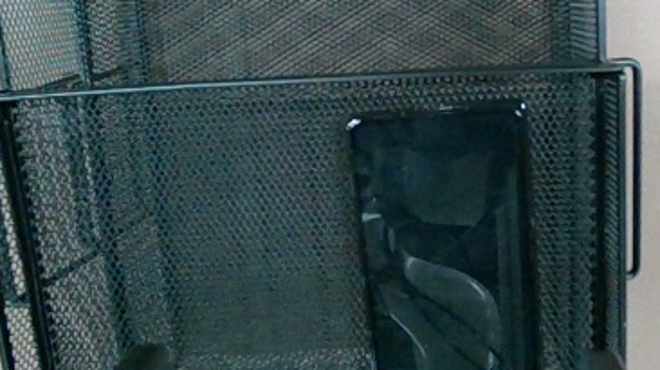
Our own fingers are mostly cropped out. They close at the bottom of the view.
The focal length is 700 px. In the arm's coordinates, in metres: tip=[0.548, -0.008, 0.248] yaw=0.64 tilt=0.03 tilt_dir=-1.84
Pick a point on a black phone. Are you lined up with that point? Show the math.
Black phone: at (442, 174)
Spot straight below the gripper: (405, 226)
Error right in the image: about 0.015 m
Error up in the image: about 0.021 m
Image right, in the arm's axes = (cos(yaw), sin(yaw)) = (cos(0.64), sin(0.64)) = (0.802, 0.597)
Image up, in the arm's axes = (-sin(yaw), cos(yaw)) = (-0.597, 0.802)
Move = error right * image right + error up * image up = 0.015 * (0.802, 0.597) + 0.021 * (-0.597, 0.802) = (-0.001, 0.026) m
New position = tip + move = (0.548, -0.008) + (-0.001, 0.026) = (0.547, 0.018) m
Length of the move = sqrt((-0.001)^2 + 0.026^2) = 0.026 m
Lined up (within 0.02 m)? 0.026 >= 0.02, so no
